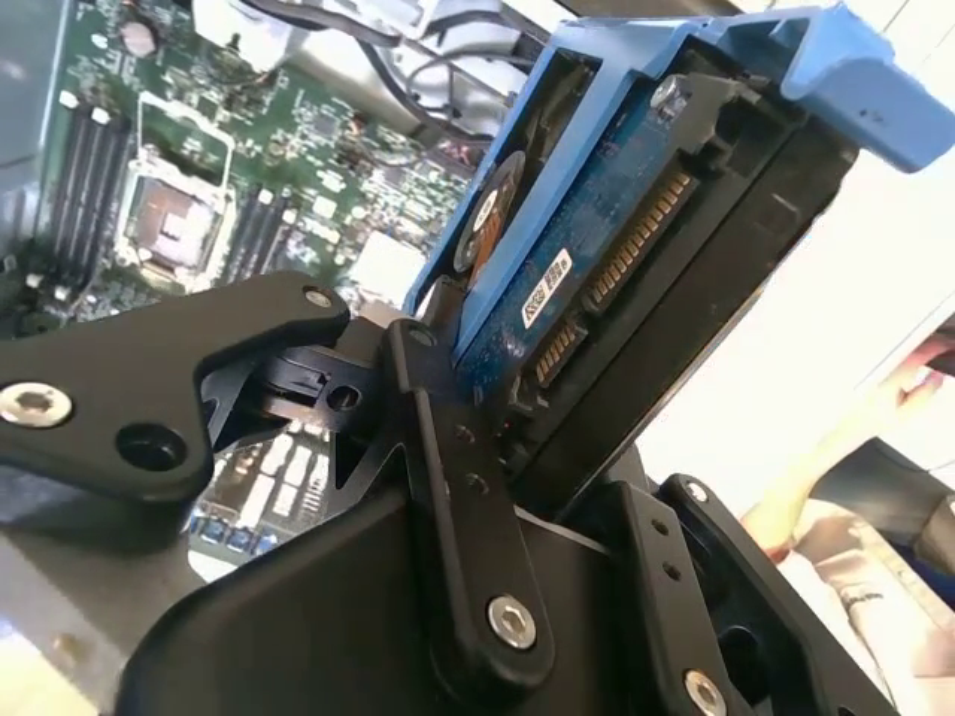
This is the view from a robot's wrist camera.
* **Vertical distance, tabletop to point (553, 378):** 36.7 cm
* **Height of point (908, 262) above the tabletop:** 0.0 cm
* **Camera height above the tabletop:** 44.8 cm
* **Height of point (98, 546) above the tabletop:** 40.5 cm
